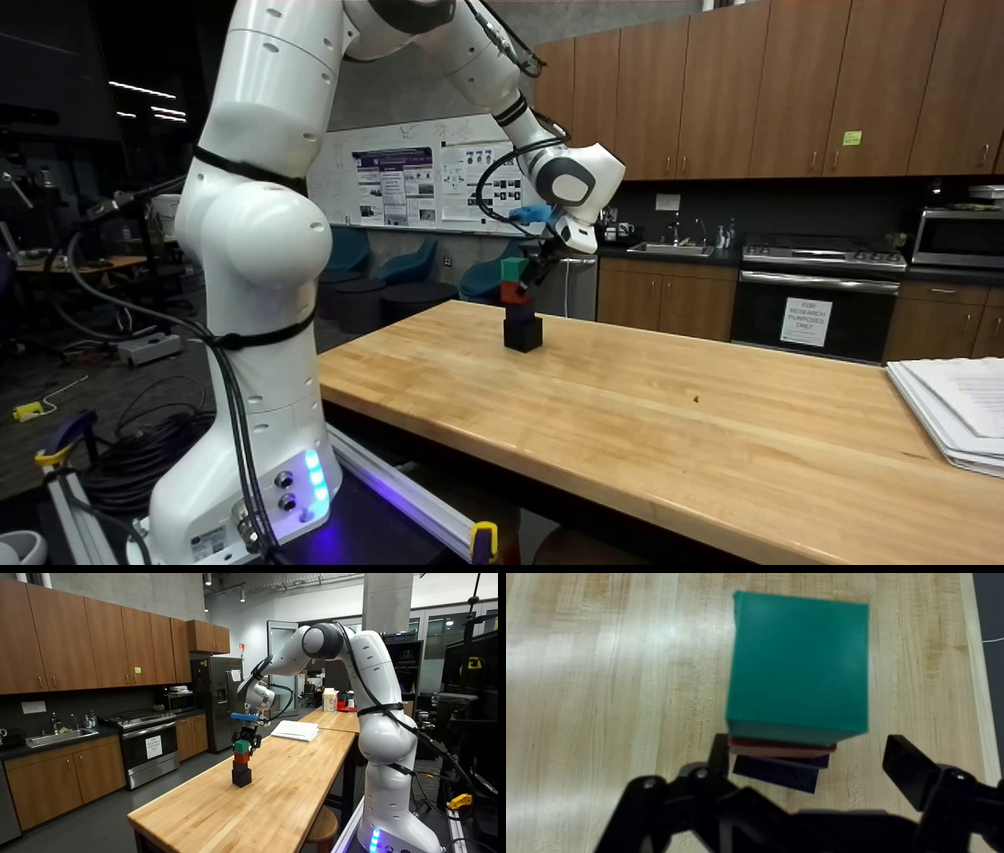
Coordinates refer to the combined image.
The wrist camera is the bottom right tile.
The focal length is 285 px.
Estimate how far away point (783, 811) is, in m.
0.09
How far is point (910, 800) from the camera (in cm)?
13.4
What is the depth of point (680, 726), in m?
0.30
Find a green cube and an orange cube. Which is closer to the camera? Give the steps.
Green cube: at (798, 663), depth ≈ 9.2 cm
Orange cube: at (778, 751), depth ≈ 14.4 cm
Compare the depths: 9.2 < 14.4
Closer to the camera: green cube
